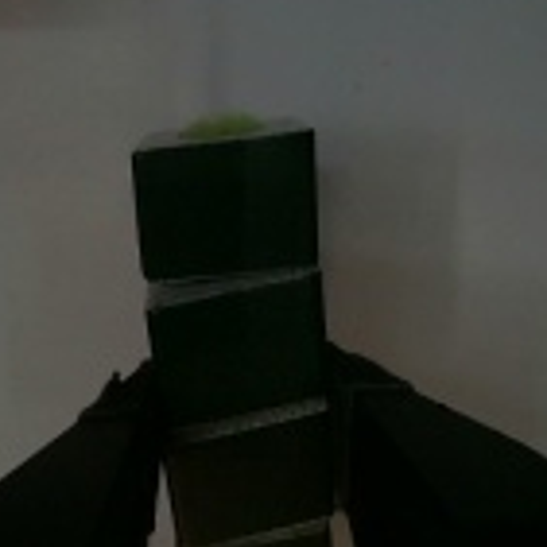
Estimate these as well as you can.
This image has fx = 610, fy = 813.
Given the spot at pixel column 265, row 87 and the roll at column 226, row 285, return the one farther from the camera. The farther one is the spot at pixel column 265, row 87.
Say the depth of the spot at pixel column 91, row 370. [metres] Approximately 0.210 m.
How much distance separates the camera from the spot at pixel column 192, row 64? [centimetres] It's 18.9 cm away.
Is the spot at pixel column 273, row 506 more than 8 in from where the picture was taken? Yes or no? No.
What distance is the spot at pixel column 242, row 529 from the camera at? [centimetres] Roughly 12.6 cm.
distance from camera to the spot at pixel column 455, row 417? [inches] Its depth is about 4.2 in.
